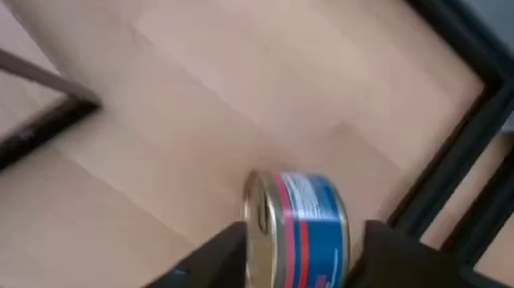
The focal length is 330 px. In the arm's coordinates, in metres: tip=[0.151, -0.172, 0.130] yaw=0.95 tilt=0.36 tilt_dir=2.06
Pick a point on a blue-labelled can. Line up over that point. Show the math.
Blue-labelled can: at (295, 251)
Spot straight below the gripper: (275, 210)
Offset right in the image ≈ 0.010 m
Offset up in the image ≈ -0.020 m
Image right, in the arm's axes = (cos(yaw), sin(yaw)) = (cos(0.95), sin(0.95)) = (0.582, 0.813)
Image up, in the arm's axes = (-sin(yaw), cos(yaw)) = (-0.813, 0.582)
Move = offset right × image right + offset up × image up = 0.010 × (0.582, 0.813) + (-0.020) × (-0.813, 0.582) = (0.022, -0.004) m
New position = tip + move = (0.151, -0.172) + (0.022, -0.004) = (0.173, -0.176) m
Distance to move = √(0.022² + (-0.004)²) = 0.022 m
Lined up before moving (within 0.02 m)? 0.022 ≥ 0.02, so no
